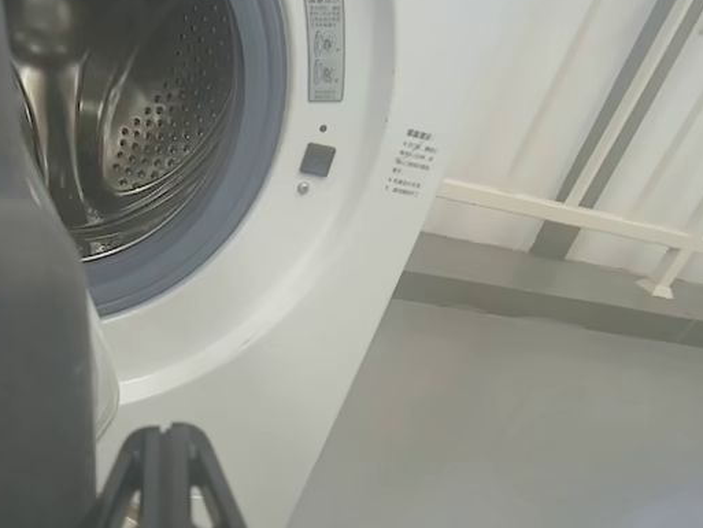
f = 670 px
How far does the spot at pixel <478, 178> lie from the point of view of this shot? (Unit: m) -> Approx. 1.589 meters.
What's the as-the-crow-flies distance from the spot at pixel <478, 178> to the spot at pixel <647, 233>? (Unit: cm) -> Approx. 46.3 centimeters.
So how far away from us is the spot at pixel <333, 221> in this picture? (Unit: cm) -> Approx. 51.6 centimeters.
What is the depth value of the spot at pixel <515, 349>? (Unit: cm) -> Approx. 146.6 centimeters.
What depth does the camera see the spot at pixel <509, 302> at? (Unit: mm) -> Approx. 1602 millimeters.
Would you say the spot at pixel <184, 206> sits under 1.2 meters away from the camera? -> Yes.
